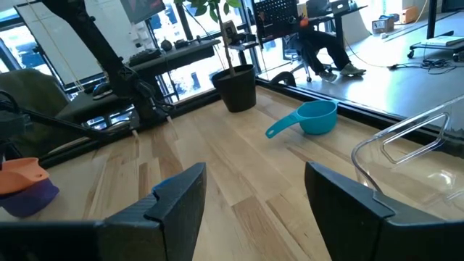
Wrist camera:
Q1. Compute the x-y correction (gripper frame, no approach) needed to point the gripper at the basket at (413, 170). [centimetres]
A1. right: 21.3, then down: 9.3

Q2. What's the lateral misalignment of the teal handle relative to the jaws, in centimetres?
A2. right: 8.9

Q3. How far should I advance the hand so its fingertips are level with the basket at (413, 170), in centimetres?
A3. 16.2

